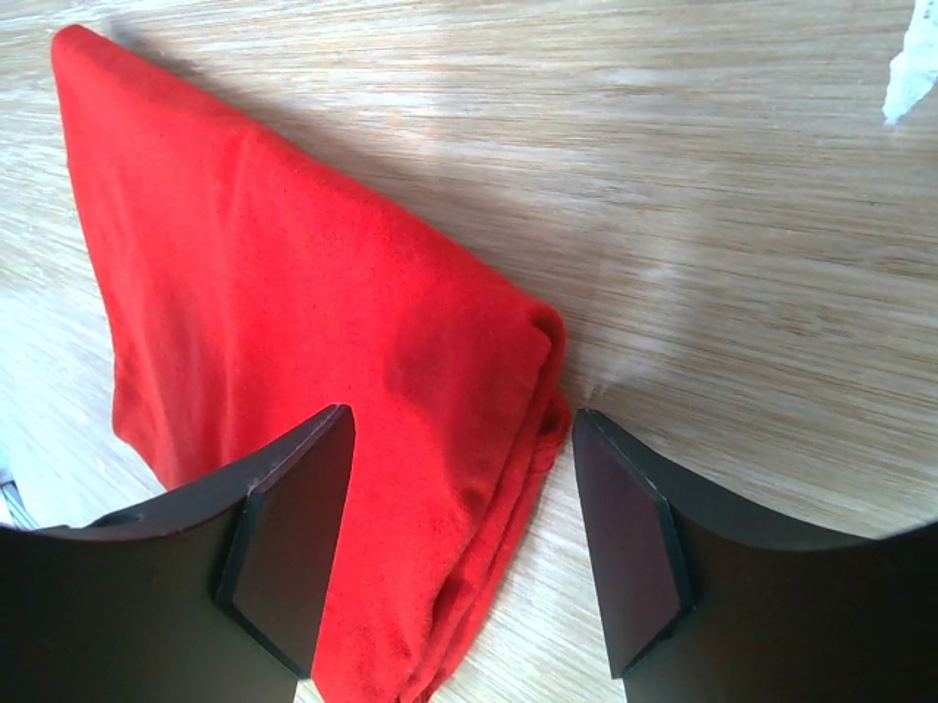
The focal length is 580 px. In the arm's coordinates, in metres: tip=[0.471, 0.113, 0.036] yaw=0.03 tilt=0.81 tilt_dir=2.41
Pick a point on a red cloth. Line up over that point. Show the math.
Red cloth: at (271, 292)
Going straight down, the gripper lands at: (461, 419)
Error right in the picture ≈ -0.079 m
Error up in the picture ≈ 0.022 m
Picture right, in the arm's axes = (cos(yaw), sin(yaw)) = (cos(0.03), sin(0.03)) = (1.000, 0.030)
Picture up, in the arm's axes = (-sin(yaw), cos(yaw)) = (-0.030, 1.000)
Move = error right · picture right + error up · picture up = -0.079 · (1.000, 0.030) + 0.022 · (-0.030, 1.000) = (-0.080, 0.020) m
Goal = tip + move = (0.471, 0.113) + (-0.080, 0.020) = (0.391, 0.133) m
Length of the move = √((-0.080)² + 0.020²) = 0.082 m
Lined up to begin with (within 0.02 m)? 0.082 ≥ 0.02, so no
